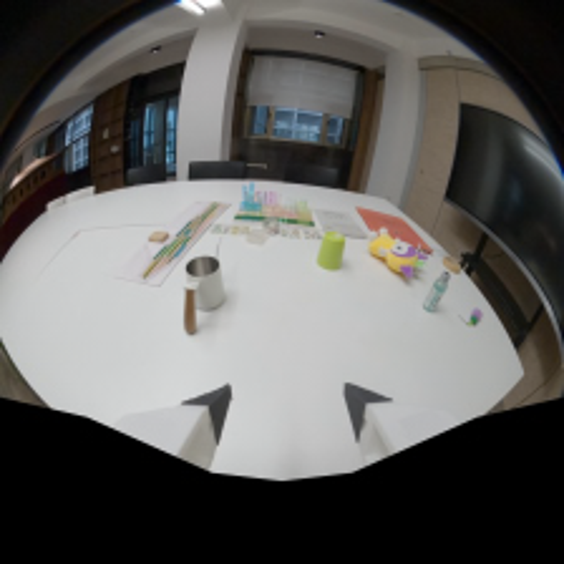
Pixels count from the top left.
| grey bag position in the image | No grey bag in this image. |
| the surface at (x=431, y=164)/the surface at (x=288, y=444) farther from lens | The surface at (x=431, y=164). |
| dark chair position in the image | (x=217, y=169) |
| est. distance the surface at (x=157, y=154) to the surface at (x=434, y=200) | 572.0 centimetres. |
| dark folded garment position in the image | Not in view. |
